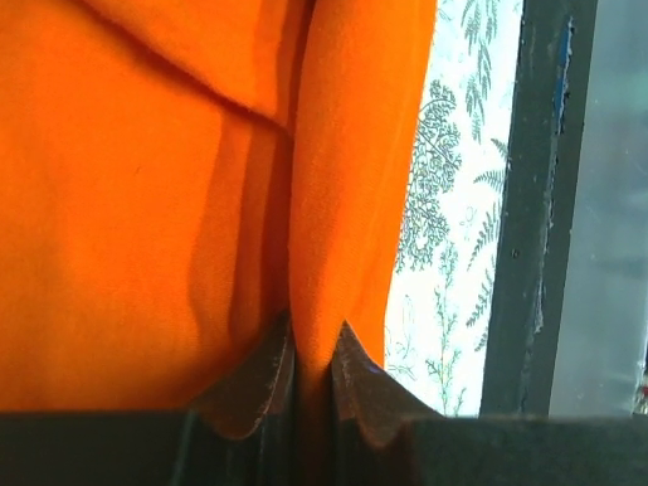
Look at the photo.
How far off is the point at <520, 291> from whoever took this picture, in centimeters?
Roughly 30.6 cm from the viewpoint.

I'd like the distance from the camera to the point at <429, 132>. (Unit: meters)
Around 0.211 m.

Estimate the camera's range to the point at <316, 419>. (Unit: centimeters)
Roughly 11.1 cm.

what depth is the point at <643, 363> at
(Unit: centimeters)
The depth is 68.5 cm.

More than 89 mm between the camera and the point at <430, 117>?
Yes

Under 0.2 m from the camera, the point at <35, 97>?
Yes

